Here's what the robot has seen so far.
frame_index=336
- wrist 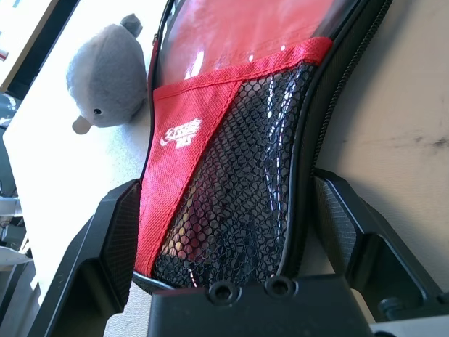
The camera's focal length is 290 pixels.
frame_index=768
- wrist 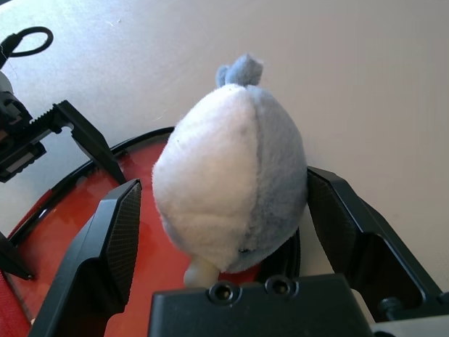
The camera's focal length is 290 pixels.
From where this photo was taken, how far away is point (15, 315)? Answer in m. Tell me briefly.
Around 0.174 m.
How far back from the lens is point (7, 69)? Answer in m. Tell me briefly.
Close to 0.332 m.
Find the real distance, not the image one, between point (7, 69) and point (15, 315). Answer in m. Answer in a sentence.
They're about 0.290 m apart.
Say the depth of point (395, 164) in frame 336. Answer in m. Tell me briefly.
Maybe 0.118 m.
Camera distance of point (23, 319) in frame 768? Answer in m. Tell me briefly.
About 0.173 m from the camera.
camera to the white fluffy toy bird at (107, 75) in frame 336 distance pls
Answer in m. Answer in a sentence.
The depth is 0.212 m.
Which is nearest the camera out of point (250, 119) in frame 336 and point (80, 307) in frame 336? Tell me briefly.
Should be point (80, 307) in frame 336.
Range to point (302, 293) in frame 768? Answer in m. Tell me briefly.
Somewhere near 0.064 m.
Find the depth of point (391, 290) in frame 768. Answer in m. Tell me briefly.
Estimated at 0.079 m.
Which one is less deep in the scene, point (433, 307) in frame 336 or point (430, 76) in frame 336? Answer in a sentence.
Point (433, 307) in frame 336 is closer.
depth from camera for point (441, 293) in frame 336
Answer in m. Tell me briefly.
0.067 m or so.
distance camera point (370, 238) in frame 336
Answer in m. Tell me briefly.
Close to 0.083 m.
